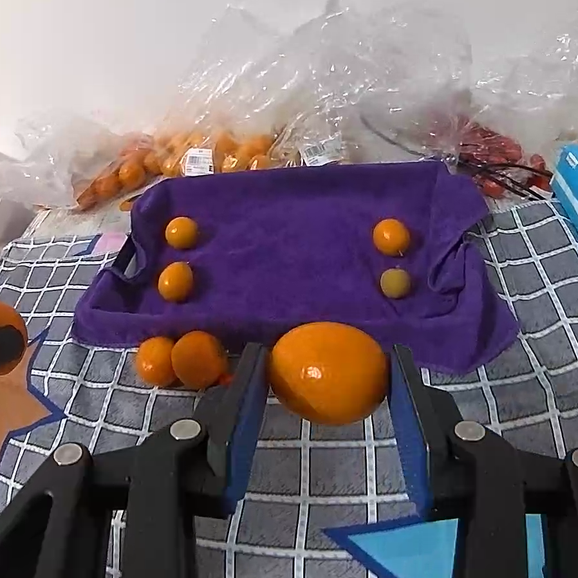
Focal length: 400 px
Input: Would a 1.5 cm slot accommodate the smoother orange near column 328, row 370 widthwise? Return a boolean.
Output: False
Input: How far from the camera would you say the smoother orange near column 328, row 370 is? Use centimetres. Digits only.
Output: 10.4
